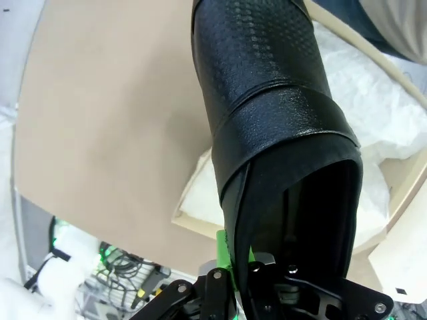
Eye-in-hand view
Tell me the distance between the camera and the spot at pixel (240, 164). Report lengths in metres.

Somewhere near 0.092 metres.

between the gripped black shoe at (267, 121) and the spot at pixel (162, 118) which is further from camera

The spot at pixel (162, 118) sits farther back.

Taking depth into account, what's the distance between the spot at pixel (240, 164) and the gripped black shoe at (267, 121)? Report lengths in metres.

About 0.020 metres, straight-line.

